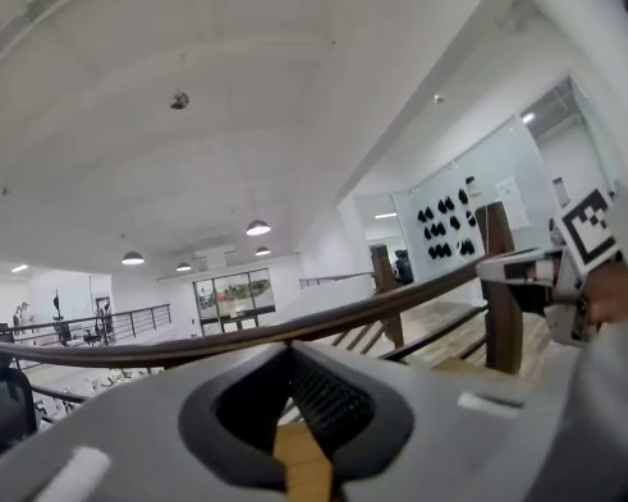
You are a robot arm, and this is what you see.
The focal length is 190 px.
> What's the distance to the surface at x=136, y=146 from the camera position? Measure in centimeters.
190.7
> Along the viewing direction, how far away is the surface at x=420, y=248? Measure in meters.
3.887
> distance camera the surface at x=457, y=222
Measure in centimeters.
295.9
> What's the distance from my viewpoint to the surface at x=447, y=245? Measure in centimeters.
327.9
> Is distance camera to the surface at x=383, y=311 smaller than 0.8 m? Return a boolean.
True
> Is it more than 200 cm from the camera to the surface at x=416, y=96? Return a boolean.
False
